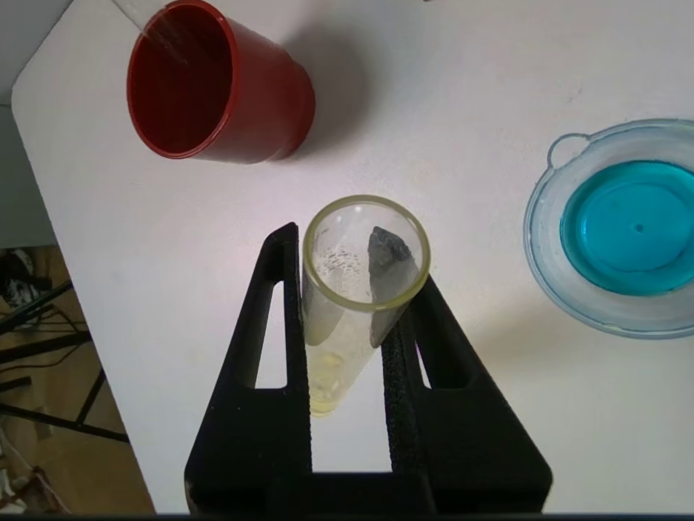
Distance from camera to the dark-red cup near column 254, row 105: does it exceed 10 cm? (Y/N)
Y.
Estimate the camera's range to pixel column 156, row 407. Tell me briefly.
Around 40.4 cm.
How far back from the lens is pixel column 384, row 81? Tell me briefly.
Approximately 29.3 cm.
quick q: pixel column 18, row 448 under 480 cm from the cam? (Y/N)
Y.
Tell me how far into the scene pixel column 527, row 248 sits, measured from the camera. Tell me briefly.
The camera is 22.6 cm from pixel column 527, row 248.
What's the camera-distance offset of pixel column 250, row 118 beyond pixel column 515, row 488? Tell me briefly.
By about 18.1 cm.
